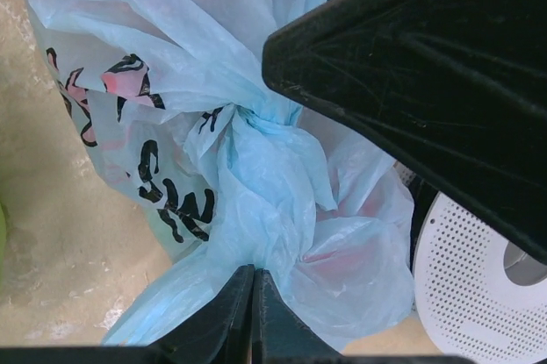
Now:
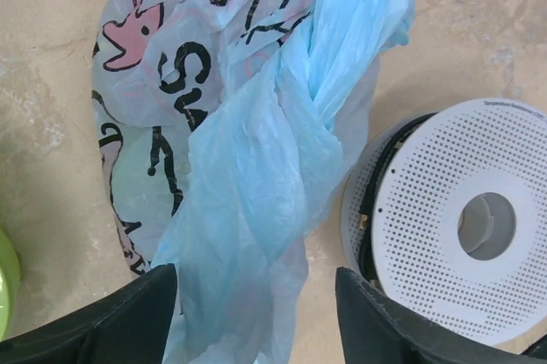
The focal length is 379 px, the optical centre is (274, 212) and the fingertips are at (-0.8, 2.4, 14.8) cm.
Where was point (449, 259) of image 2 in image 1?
[489, 280]
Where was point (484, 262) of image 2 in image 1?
[518, 287]
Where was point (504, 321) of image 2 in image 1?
[525, 348]
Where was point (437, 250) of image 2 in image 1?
[479, 270]
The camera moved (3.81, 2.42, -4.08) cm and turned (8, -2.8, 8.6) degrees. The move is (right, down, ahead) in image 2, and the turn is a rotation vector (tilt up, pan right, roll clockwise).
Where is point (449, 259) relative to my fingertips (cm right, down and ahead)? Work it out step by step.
In image 1: (489, 280)
Lens distortion: small
With the camera's turn undone = (489, 280) rotated by (-8, 2.8, -8.6) degrees = (534, 302)
Shift in x = 534 - 449 = 85 px
Pixels from centre = 534 - 274 = 260 px
Depth = (focal length × move right - pixels from centre × move ahead) / shift = (379 × 3.81 - 260 × (-4.08)) / 85 = (1443.99 - (-1060.8)) / 85 = 2504.79 / 85 = 29.5 cm
Right of the camera = (x - centre x) × depth / focal length = (449 - 274) × 29.5 / 379 = 13.6 cm
Down from the camera = (y - centre y) × depth / focal length = (259 - 212) × 29.5 / 379 = 3.7 cm
Offset = (right, down, depth) - fingertips = (13.6, 3.7, 29.5) - (-0.8, 2.4, 14.8) = (14.4, 1.3, 14.7) cm
Would the fingertips close on that exact spot? no
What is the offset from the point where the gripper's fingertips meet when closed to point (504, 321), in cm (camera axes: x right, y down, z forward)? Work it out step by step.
In image 1: (525, 348)
Lens distortion: small
With the camera's turn undone = (525, 348) rotated by (-8, 2.8, -8.6) degrees = (592, 372)
Shift in x = 592 - 504 = 88 px
Pixels from centre = 592 - 274 = 318 px
Depth = (focal length × move right - pixels from centre × move ahead) / shift = (379 × 3.81 - 318 × (-4.08)) / 88 = (1443.99 - (-1297.44)) / 88 = 2741.43 / 88 = 31.2 cm
Right of the camera ≈ 19.2 cm
Down from the camera ≈ 9.0 cm
Offset = (right, down, depth) - fingertips = (19.2, 9.0, 31.2) - (-0.8, 2.4, 14.8) = (20.0, 6.6, 16.4) cm
Would the fingertips close on that exact spot? no
